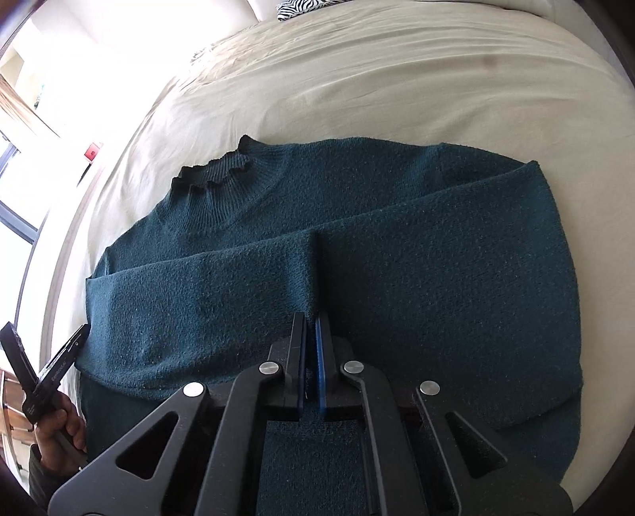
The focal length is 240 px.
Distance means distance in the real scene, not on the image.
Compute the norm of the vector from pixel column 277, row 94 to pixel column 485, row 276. Close to 32.0 centimeters.
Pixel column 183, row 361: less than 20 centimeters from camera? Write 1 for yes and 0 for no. 1
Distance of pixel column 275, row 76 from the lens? 32.8 centimeters from the camera.
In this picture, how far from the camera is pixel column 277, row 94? About 28.0 centimeters.
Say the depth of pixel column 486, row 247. Roughly 11.1 centimeters from the viewpoint.
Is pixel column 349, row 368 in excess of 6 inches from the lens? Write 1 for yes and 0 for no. 0
